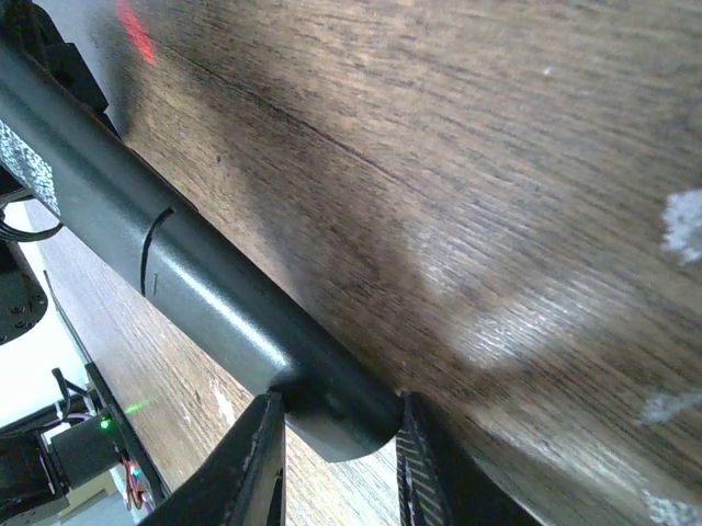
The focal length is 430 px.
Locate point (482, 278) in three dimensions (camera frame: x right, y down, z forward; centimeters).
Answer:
(2.2, 0.3, 7.2)

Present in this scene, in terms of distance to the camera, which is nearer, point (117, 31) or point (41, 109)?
point (41, 109)

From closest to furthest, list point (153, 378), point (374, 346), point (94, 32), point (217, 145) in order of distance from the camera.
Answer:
point (374, 346) → point (217, 145) → point (94, 32) → point (153, 378)

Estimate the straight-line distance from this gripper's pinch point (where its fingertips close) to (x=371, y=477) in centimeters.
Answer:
3.6

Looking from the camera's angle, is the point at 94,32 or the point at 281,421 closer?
the point at 281,421

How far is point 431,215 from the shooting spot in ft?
0.248

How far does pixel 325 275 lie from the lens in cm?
10.5

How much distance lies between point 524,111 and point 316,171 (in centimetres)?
4.8

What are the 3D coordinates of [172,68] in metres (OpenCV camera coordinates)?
(-0.054, -0.059, 0.130)

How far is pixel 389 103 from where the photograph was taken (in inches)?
2.93

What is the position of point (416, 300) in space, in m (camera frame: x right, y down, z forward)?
(0.013, 0.008, 0.085)

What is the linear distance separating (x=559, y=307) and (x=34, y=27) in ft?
0.440

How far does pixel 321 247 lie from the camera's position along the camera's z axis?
0.337ft

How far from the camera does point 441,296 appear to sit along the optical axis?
0.080 m

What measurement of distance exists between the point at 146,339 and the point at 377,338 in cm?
22.3

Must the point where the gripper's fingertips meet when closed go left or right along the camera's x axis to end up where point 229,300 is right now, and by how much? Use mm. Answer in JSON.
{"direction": "left", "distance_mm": 26}

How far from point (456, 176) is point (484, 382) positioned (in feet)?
0.125

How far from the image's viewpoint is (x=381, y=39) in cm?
7.2

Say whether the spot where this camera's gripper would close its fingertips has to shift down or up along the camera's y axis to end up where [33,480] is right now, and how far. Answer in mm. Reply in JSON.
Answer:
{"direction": "down", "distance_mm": 180}

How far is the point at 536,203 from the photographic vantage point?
0.200 ft

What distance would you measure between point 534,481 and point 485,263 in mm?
42

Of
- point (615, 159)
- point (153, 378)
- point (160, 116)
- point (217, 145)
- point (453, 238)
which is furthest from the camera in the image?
point (153, 378)

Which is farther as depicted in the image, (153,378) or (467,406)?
(153,378)

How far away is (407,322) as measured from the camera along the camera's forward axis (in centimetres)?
8.9

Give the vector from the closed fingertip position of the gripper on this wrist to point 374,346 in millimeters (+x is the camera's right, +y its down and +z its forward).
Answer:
(4, -15, 4)

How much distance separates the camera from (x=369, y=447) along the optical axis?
0.088 m
